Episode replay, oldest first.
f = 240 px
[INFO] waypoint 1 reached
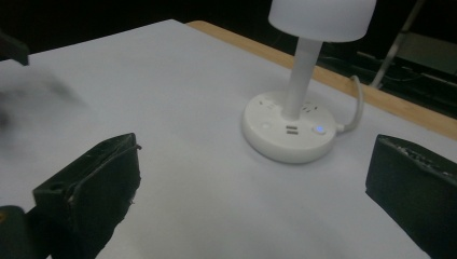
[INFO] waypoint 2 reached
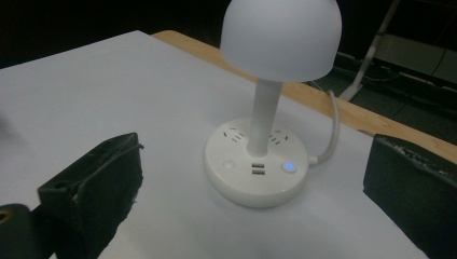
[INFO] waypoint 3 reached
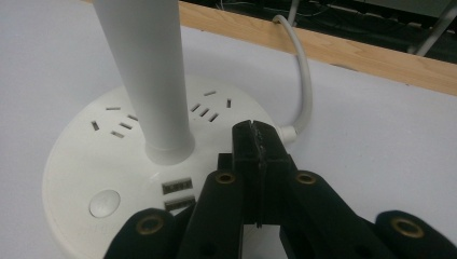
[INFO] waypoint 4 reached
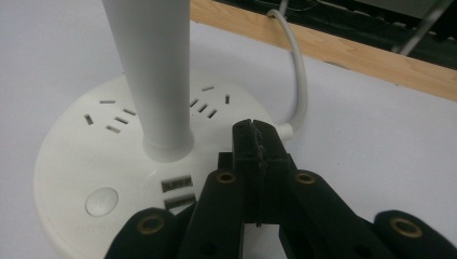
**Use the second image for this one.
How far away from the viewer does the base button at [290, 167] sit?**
Around 9.8in

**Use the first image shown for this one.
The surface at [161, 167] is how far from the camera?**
Around 10.5in

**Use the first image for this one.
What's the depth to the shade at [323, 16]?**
Around 7.3in

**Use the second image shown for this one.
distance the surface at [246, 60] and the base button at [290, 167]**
Around 5.3in

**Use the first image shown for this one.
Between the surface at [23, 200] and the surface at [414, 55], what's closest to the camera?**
The surface at [23, 200]

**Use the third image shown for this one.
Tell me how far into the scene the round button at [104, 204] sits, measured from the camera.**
Around 3.9in

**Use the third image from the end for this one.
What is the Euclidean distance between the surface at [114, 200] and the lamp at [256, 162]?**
Around 7.6in

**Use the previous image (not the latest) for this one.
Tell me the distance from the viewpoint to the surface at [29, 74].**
Around 7.5in

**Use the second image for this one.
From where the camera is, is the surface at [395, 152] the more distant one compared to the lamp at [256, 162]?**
No

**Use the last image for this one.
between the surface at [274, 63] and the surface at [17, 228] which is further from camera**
The surface at [274, 63]

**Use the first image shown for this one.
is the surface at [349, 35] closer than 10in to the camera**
Yes

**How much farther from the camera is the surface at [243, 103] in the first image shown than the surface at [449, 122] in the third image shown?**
7.0in

